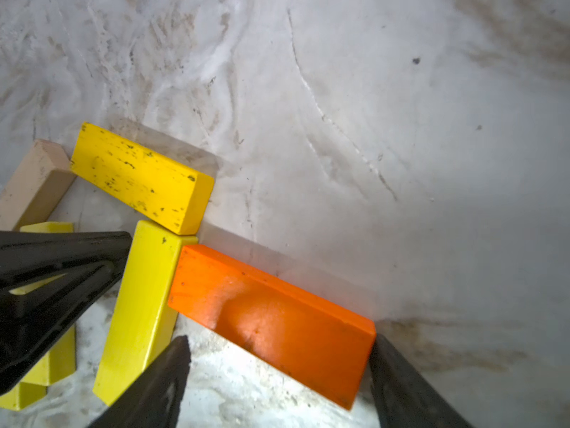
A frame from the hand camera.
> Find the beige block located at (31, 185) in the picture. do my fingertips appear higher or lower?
Lower.
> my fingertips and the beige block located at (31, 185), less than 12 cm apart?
nope
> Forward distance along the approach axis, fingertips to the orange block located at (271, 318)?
Approx. 0.7 cm.
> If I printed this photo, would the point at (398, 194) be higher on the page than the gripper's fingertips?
Yep.
